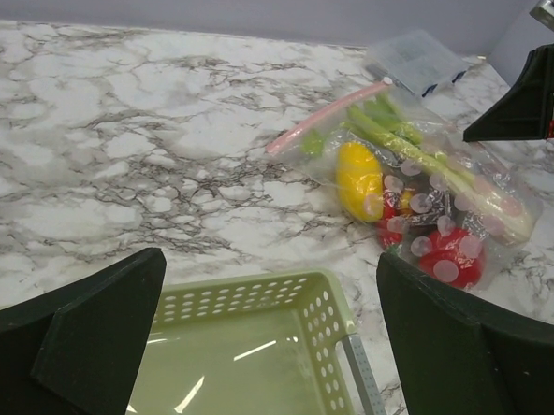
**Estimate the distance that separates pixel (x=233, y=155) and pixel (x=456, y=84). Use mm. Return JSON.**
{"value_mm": 561}

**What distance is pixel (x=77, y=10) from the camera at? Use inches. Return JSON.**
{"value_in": 22.3}

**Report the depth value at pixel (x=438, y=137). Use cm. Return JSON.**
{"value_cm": 49.2}

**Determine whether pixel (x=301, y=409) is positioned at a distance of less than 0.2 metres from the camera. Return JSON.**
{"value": false}

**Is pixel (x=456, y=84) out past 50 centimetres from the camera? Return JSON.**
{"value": true}

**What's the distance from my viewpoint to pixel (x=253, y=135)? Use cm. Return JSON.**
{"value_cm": 53.2}

